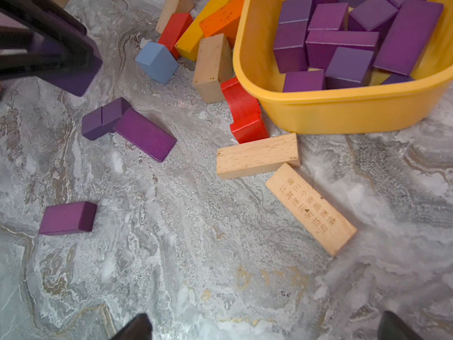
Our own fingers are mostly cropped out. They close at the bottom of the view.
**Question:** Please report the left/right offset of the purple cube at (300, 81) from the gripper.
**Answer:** 3 cm right

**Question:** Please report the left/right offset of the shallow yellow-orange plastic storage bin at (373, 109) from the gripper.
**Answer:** 7 cm right

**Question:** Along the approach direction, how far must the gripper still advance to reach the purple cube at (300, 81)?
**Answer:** 15 cm

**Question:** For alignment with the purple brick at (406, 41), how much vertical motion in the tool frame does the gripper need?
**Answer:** 10 cm up

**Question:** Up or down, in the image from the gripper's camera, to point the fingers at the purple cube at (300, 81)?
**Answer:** Up

